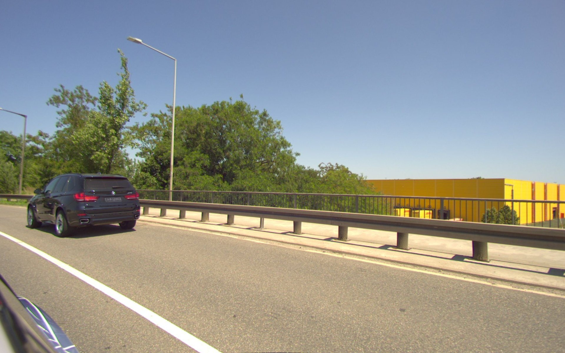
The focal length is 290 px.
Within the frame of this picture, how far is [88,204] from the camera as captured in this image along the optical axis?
23.9ft

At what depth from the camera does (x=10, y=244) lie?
23.6 ft

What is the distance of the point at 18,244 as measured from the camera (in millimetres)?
7309

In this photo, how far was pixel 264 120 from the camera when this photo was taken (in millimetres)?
23491

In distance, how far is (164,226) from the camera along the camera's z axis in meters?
10.1

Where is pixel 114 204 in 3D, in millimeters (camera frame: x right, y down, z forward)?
(-4197, 711, 7551)

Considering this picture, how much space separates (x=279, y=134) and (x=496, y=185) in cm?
7855

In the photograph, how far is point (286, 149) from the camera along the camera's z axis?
23414 millimetres

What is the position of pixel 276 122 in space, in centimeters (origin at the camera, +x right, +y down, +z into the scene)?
(-16, -444, 2516)

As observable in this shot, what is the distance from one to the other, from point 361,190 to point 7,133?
6662cm

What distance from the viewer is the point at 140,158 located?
2635cm

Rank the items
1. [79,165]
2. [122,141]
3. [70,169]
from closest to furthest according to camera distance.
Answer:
[122,141] < [70,169] < [79,165]

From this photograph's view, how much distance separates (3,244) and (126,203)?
2996 millimetres

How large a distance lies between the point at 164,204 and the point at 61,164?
17.9 metres

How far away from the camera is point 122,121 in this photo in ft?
69.3

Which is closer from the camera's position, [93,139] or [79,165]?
[93,139]

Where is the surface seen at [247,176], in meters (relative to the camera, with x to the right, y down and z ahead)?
(-1.97, 0.05, 18.57)

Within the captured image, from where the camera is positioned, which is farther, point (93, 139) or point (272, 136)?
point (272, 136)

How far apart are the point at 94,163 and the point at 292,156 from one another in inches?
585

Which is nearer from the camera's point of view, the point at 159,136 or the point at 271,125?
the point at 271,125

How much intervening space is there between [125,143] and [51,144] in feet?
21.9

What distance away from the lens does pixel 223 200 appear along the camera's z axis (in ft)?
54.3

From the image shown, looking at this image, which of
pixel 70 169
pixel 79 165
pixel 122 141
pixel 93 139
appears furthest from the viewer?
pixel 79 165
